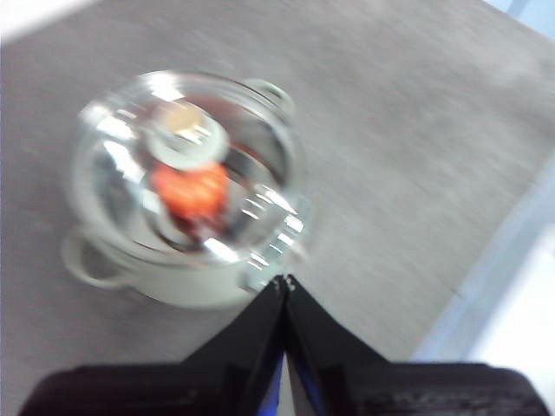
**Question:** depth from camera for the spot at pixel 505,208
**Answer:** 587 millimeters

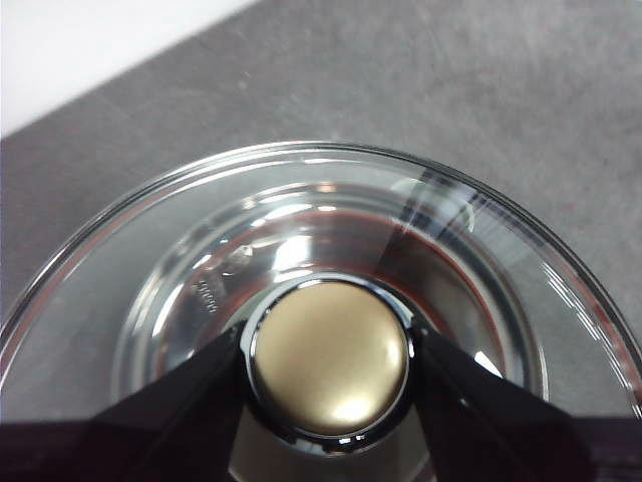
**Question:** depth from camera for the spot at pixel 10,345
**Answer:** 167 millimeters

